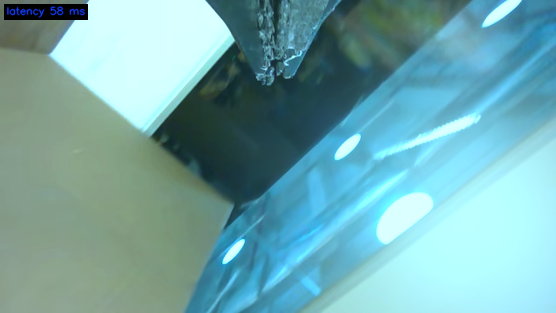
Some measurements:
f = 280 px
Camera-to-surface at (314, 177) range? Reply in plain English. The camera sees the surface at (314, 177) at a depth of 3.60m.
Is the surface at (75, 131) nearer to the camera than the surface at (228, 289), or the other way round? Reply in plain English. The surface at (228, 289) and the surface at (75, 131) differ in depth, and the closer of them is the surface at (75, 131).
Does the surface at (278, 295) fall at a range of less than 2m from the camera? no
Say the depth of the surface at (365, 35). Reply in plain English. From where the picture was taken, the surface at (365, 35) is about 2.94m away.
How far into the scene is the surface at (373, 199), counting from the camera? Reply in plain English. Measured from the camera, the surface at (373, 199) is 2.98m away.
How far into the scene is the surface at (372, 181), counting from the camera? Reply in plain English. The camera sees the surface at (372, 181) at a depth of 3.09m.
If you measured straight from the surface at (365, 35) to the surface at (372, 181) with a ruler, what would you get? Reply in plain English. The surface at (365, 35) and the surface at (372, 181) are 1.55m apart.
